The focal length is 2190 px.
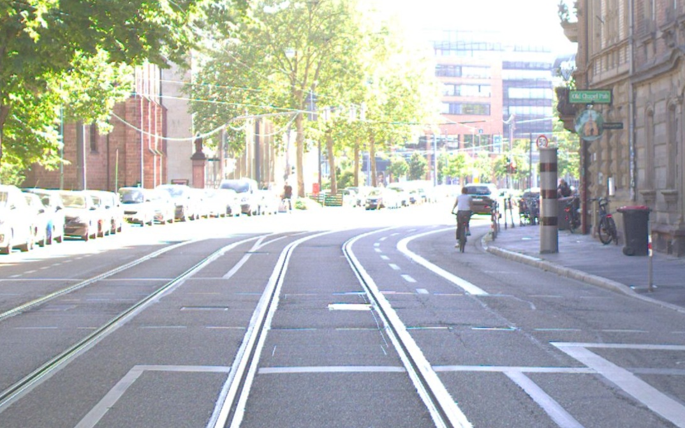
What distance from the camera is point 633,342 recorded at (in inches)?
848

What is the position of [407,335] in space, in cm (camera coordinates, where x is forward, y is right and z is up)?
(2218, 66, -122)

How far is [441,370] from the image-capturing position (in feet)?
59.4

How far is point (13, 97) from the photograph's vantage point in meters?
66.9

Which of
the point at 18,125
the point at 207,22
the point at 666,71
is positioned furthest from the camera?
the point at 207,22

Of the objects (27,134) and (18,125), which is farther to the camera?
(27,134)

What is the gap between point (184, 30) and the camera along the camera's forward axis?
65.5 m

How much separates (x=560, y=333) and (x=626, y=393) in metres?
6.52

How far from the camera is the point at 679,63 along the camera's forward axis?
4593 centimetres

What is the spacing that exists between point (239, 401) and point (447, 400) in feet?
4.93

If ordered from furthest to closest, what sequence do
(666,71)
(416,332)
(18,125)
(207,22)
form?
(207,22) > (18,125) > (666,71) > (416,332)

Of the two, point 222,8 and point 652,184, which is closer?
point 652,184

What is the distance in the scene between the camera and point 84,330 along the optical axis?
74.9 feet

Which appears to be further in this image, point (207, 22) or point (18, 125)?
point (207, 22)

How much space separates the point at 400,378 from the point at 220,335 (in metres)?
4.89

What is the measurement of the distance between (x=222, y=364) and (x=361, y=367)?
1211mm

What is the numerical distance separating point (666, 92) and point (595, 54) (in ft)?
56.2

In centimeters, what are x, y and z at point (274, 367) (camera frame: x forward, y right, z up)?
(1845, -58, -129)

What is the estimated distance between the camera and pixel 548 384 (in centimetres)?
1689

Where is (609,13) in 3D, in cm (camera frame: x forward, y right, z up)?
(6296, 769, 576)

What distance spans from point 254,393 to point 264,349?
163 inches

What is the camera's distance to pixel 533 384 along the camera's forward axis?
16906mm

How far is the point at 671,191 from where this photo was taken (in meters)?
48.4
